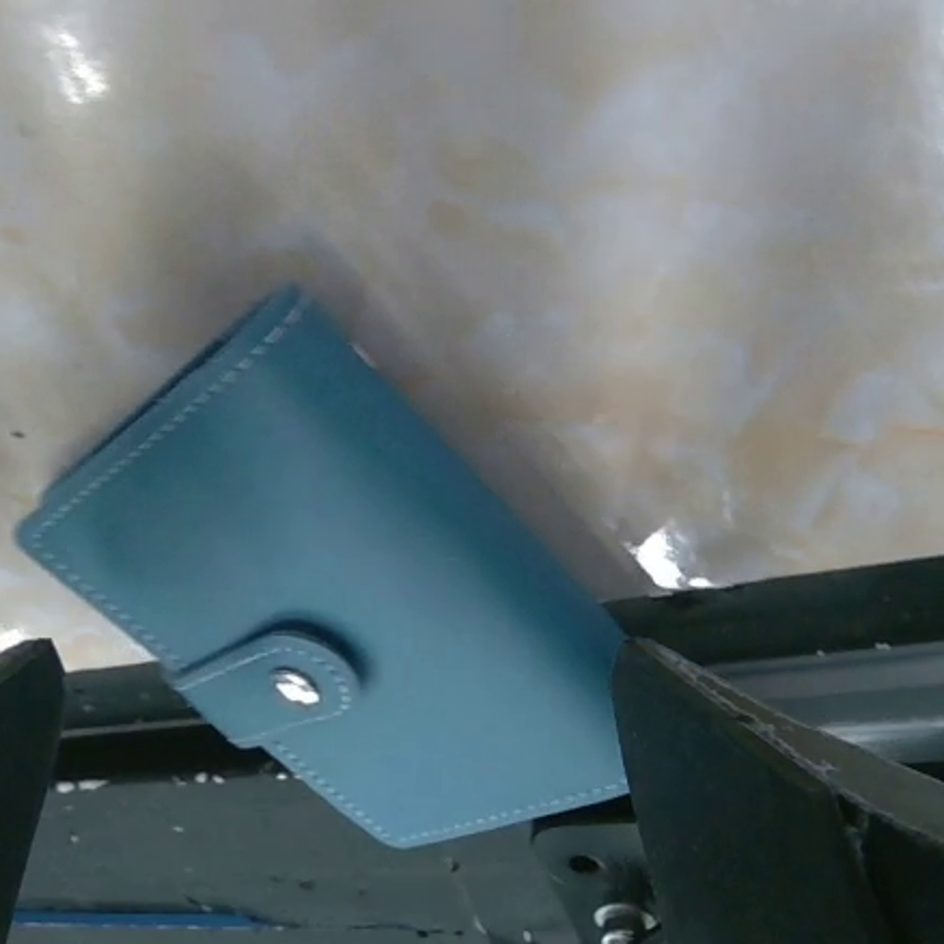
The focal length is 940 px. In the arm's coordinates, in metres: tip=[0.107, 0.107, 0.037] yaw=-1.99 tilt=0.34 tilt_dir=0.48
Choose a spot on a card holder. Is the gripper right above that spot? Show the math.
Card holder: at (274, 526)
Going straight down, the gripper lands at: (349, 619)
Gap right in the image ≈ -0.011 m
Gap up in the image ≈ 0.018 m
Image right, in the arm's axes = (cos(yaw), sin(yaw)) = (cos(-1.99), sin(-1.99)) = (-0.407, -0.913)
Image up, in the arm's axes = (-sin(yaw), cos(yaw)) = (0.913, -0.407)
Move = gap right * image right + gap up * image up = -0.011 * (-0.407, -0.913) + 0.018 * (0.913, -0.407) = (0.021, 0.003) m
New position = tip + move = (0.107, 0.107) + (0.021, 0.003) = (0.128, 0.110) m
Length of the move = sqrt(0.021^2 + 0.003^2) = 0.021 m
Lined up (within 0.02 m)? 0.021 >= 0.02, so no
